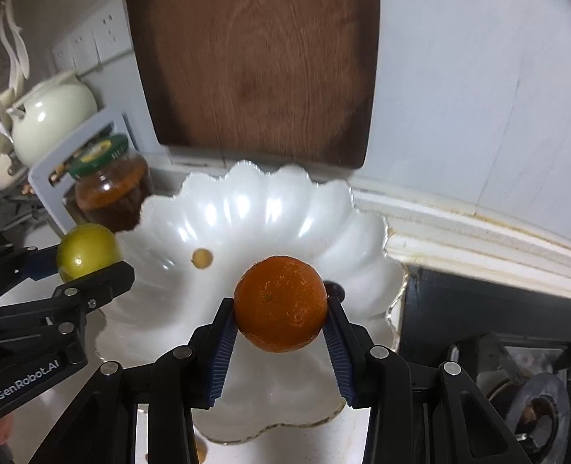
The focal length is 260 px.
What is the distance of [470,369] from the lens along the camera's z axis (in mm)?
145

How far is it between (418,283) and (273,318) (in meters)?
0.215

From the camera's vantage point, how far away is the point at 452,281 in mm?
245

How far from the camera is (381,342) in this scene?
159 mm

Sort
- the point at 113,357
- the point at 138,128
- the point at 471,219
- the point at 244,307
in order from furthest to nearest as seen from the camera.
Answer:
1. the point at 138,128
2. the point at 471,219
3. the point at 113,357
4. the point at 244,307

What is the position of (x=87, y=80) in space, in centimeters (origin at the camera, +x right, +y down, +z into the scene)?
(-33.7, -26.4, 28.0)

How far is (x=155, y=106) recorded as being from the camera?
0.261m

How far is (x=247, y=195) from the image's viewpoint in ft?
1.007

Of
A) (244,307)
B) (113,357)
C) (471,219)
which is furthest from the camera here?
(471,219)

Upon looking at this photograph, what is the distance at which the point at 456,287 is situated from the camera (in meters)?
0.241

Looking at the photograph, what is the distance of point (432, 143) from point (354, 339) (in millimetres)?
229

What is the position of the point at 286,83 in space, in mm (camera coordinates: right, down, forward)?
(2, -133, 203)

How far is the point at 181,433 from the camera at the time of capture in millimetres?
43

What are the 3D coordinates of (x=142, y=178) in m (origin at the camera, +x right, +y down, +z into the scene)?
(-0.164, -0.063, 0.257)

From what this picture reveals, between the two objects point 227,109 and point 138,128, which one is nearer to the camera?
point 227,109

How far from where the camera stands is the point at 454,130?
0.201 metres

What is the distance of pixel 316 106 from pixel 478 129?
0.169m

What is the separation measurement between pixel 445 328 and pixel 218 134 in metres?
0.322

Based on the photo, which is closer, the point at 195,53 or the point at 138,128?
the point at 195,53

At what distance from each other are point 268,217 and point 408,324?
20.0cm

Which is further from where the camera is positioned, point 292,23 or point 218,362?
point 292,23

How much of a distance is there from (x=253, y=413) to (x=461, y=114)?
0.318m

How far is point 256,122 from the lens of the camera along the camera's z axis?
0.793 ft
